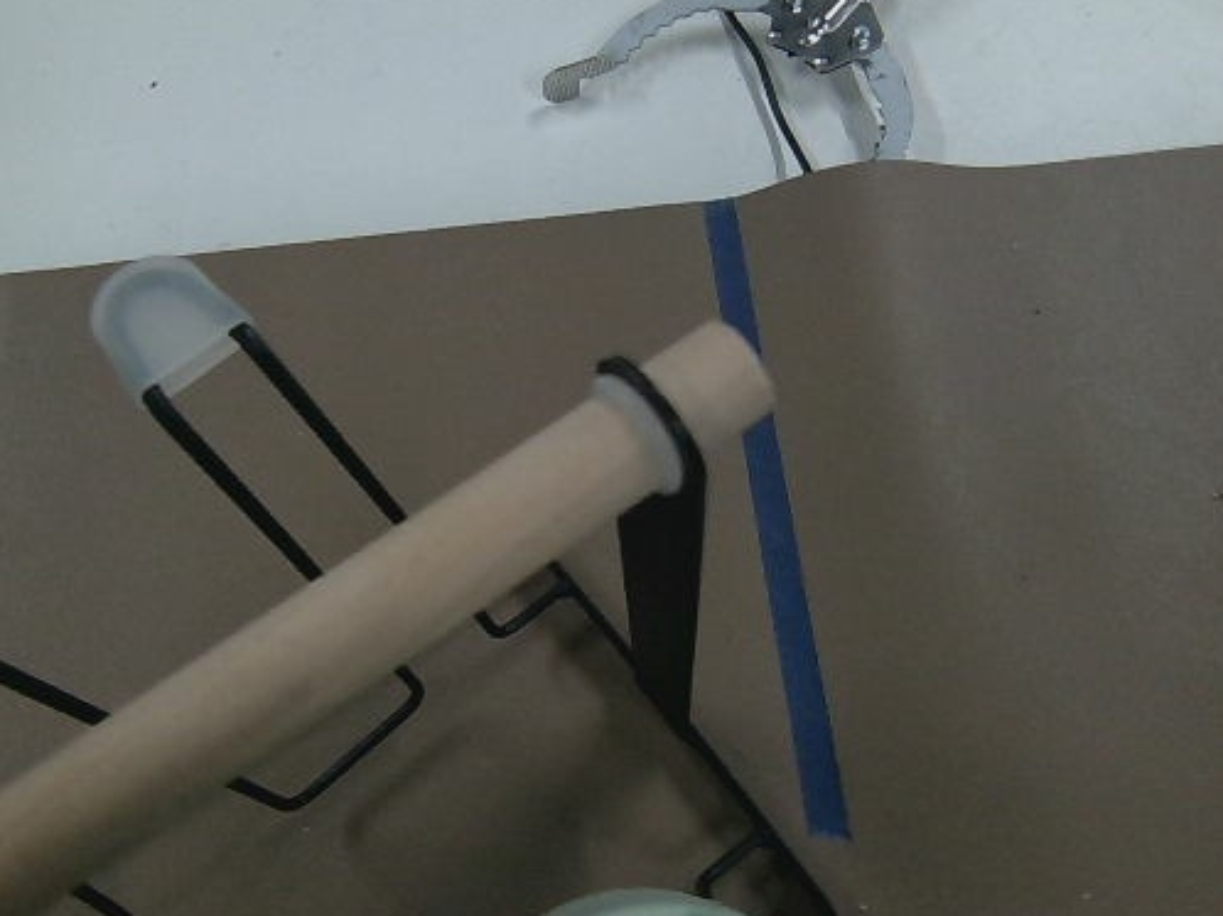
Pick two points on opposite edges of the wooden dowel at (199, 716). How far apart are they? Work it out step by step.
True span ≈ 1.3 cm
Opposite edges: (172, 676), (237, 772)
Apparent span = sqrt((237 - 172)^2 + (772 - 676)^2) = 116 px
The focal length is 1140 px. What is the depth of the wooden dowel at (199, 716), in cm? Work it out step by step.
Depth = focal length * true span / apparent span = 1140 * 1.3 / 116 = 12.8 cm
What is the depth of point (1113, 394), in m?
0.329
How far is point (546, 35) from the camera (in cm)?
54.7
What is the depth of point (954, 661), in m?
0.301
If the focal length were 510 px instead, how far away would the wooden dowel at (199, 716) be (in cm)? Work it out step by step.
Depth = focal length * true span / apparent span = 510 * 1.3 / 116 = 5.7 cm
